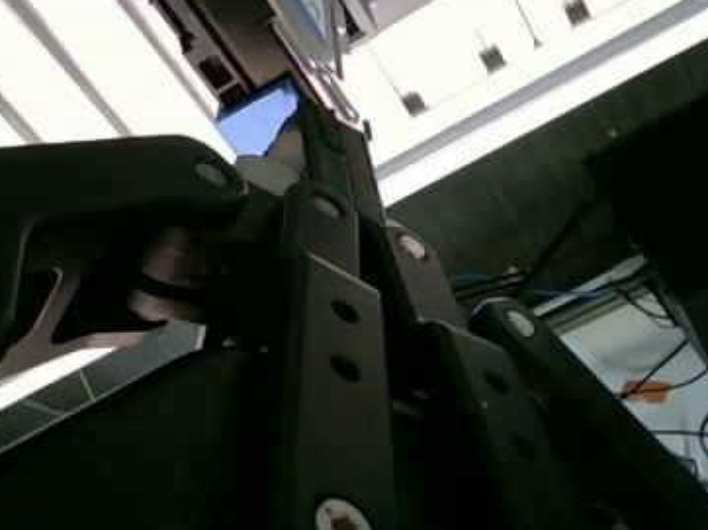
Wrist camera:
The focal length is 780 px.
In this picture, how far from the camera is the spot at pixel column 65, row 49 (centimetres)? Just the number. 32.5
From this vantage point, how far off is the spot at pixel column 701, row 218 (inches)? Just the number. 45.2
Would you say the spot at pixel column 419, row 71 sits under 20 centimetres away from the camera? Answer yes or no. No.
